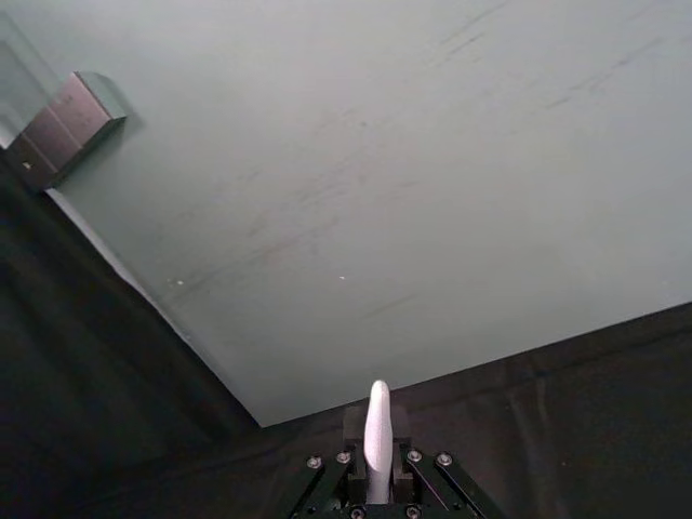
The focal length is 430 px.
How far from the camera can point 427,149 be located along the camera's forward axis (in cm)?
65.0

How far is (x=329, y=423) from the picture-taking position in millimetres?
484

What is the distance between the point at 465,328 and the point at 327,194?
0.349 metres

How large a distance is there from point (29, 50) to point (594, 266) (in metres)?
1.006

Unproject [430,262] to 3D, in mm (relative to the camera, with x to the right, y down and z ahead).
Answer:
(147, 3, 734)

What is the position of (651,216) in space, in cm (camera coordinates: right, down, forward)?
(45.0, -6.4, 62.0)

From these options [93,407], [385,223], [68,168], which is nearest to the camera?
[385,223]

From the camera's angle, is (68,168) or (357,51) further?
(68,168)

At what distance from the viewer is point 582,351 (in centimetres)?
36.7

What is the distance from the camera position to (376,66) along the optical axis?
2.011ft

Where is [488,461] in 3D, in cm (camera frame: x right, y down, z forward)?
(11.3, 15.9, 33.5)

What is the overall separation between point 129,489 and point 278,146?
58.3 cm

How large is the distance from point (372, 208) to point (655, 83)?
41.9 cm

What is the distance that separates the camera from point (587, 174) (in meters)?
0.614

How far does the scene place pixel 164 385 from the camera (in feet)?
3.032

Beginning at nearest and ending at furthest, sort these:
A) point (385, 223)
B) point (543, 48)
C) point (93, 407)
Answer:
point (543, 48) → point (385, 223) → point (93, 407)

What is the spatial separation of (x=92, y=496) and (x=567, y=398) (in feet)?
2.458

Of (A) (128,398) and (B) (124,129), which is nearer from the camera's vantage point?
(B) (124,129)

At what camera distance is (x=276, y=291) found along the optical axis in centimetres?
84.0

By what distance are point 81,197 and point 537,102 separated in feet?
2.778

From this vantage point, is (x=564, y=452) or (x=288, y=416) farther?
(x=288, y=416)

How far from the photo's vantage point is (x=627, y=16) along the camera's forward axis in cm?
52.3

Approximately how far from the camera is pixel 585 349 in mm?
368
